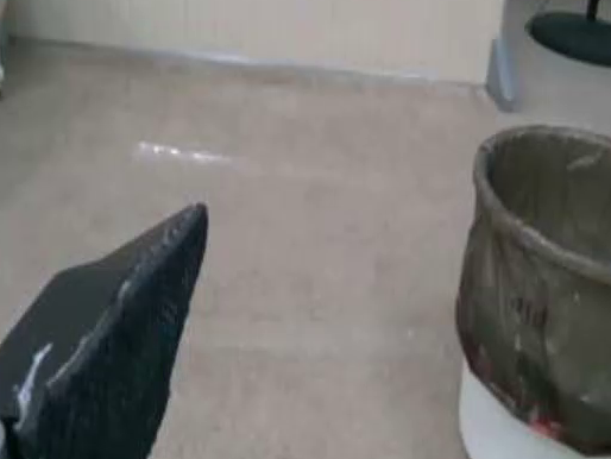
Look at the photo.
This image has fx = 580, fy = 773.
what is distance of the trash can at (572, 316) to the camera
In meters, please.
Around 0.488 m.
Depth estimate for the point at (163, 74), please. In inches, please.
56.8 in, roughly.
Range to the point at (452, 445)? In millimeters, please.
The point at (452, 445) sits about 653 mm away.
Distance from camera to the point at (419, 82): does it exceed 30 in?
Yes.
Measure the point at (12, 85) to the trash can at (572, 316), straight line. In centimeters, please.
Looks like 124.0 cm.
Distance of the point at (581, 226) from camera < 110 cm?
Yes.
